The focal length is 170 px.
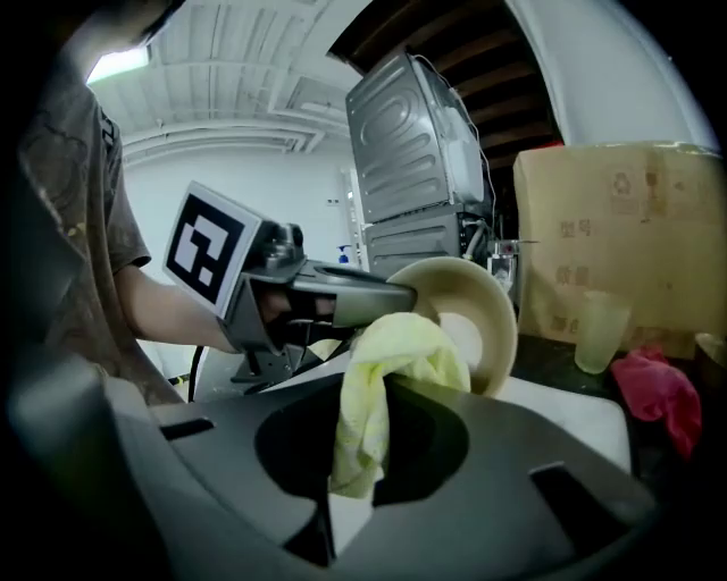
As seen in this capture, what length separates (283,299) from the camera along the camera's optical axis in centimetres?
10.9

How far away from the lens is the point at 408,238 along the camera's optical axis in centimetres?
68.8

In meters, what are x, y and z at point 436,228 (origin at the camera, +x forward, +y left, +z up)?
(0.580, -0.266, 0.212)

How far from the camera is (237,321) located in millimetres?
88

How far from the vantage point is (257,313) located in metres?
0.090

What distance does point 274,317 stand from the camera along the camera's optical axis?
0.114 meters

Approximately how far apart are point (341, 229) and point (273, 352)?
252.4cm

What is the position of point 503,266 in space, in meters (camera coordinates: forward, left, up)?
(0.213, -0.209, 0.030)

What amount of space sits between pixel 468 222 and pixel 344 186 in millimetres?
2376

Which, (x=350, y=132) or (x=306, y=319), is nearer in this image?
(x=306, y=319)

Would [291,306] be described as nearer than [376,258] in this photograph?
Yes

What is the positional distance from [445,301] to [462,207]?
0.519m

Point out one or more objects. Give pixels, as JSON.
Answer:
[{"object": "yellow cloth", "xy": [391, 364]}]

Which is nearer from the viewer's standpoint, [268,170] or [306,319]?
[306,319]

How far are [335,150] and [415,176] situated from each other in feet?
8.052

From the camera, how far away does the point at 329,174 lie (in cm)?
224.1

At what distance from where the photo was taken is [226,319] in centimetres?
8.5

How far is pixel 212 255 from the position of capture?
7.6 centimetres
